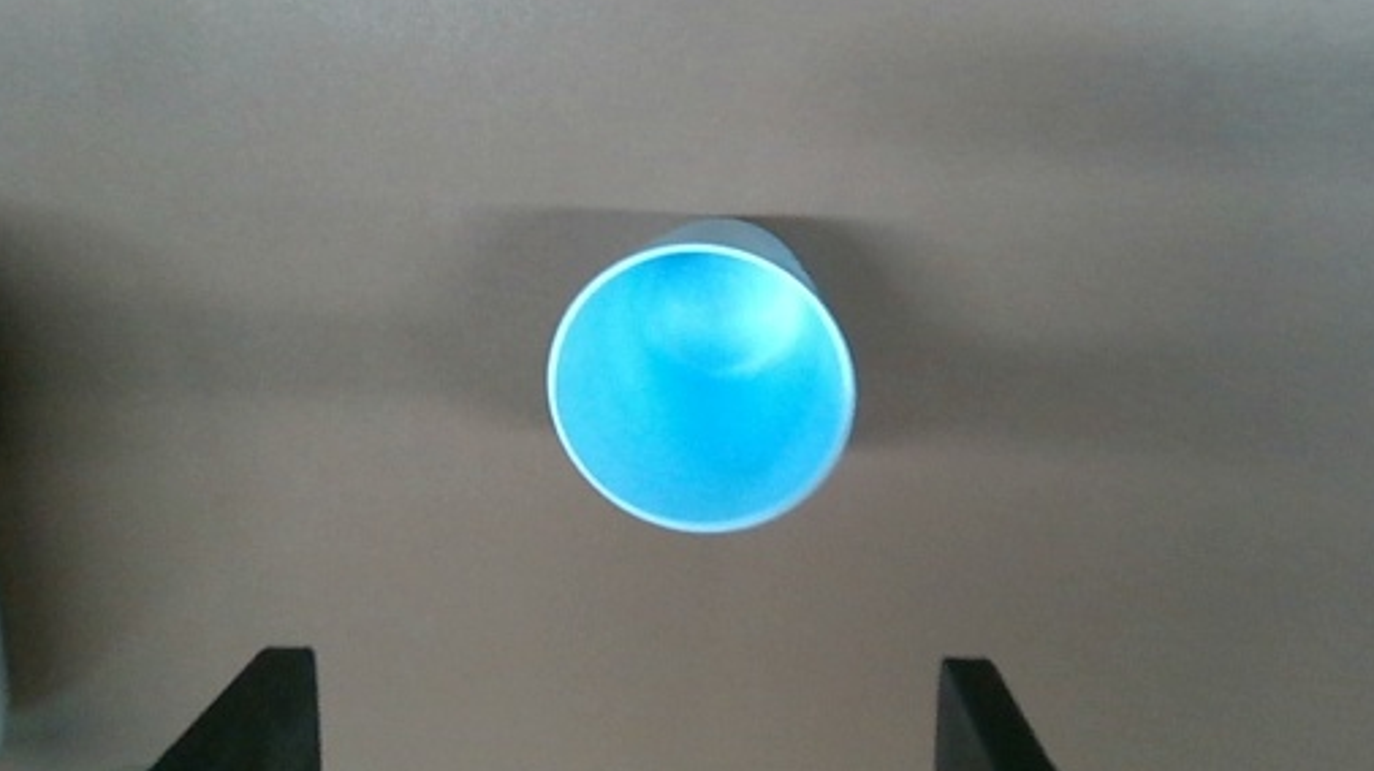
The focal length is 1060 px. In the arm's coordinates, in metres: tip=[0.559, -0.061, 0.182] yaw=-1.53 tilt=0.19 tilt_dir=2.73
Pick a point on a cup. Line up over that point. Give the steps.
Cup: at (701, 373)
Going straight down, the gripper lands at: (712, 355)
Gap right in the picture ≈ -0.004 m
Gap up in the picture ≈ -0.007 m
Picture right, in the arm's axes = (cos(yaw), sin(yaw)) = (cos(-1.53), sin(-1.53)) = (0.041, -0.999)
Picture up, in the arm's axes = (-sin(yaw), cos(yaw)) = (0.999, 0.041)
Move = gap right × picture right + gap up × picture up = -0.004 × (0.041, -0.999) + (-0.007) × (0.999, 0.041) = (-0.007, 0.004) m
New position = tip + move = (0.559, -0.061) + (-0.007, 0.004) = (0.552, -0.057) m
Distance to move = √((-0.007)² + 0.004²) = 0.008 m
Lined up to begin with (within 0.02 m)? 0.008 < 0.02, so yes
